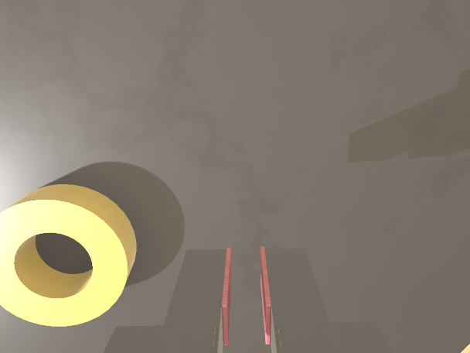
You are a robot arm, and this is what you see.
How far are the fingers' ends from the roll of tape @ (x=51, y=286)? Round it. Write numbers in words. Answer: Ten centimetres
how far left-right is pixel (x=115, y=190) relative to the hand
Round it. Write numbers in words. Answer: Left six centimetres
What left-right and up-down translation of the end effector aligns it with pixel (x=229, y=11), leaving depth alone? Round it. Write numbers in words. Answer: Left one centimetre, up nine centimetres
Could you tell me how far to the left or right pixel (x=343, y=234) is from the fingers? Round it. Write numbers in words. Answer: Right five centimetres
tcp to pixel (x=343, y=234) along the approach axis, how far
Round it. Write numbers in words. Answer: Six centimetres
